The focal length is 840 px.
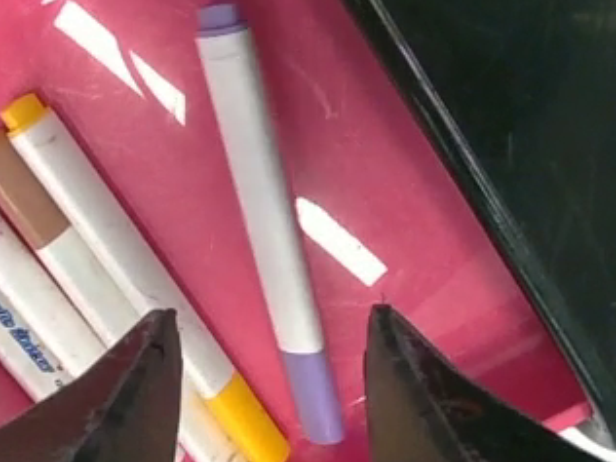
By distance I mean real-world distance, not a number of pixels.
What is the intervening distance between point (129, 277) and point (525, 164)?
103 mm

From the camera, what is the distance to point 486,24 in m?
0.161

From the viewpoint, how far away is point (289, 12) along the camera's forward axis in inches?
7.92

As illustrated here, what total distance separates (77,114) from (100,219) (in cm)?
2.7

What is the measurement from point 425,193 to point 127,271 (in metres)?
0.079

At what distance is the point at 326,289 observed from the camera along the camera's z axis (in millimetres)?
229

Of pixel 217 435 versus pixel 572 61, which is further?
pixel 217 435

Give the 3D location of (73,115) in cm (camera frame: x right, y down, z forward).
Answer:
(-5.9, -2.9, 20.7)

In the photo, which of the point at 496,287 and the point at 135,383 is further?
the point at 496,287

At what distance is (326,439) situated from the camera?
0.779 feet

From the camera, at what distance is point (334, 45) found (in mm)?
204

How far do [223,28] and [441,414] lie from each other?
124mm

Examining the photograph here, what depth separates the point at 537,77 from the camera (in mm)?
166

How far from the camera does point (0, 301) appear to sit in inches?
8.68

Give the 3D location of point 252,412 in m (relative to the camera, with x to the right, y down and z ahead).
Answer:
(-0.016, 0.050, 0.235)

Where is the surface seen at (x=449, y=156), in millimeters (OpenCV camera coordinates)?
(28, -15, 168)

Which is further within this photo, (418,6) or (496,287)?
(496,287)

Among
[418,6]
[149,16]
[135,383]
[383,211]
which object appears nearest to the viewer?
[135,383]

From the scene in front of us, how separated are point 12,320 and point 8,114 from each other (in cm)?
5.7

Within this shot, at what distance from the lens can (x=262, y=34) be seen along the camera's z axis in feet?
0.669

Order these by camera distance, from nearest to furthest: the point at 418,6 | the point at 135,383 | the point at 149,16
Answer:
the point at 135,383 → the point at 418,6 → the point at 149,16

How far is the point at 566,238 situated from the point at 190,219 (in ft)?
0.312

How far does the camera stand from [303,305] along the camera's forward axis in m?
0.221
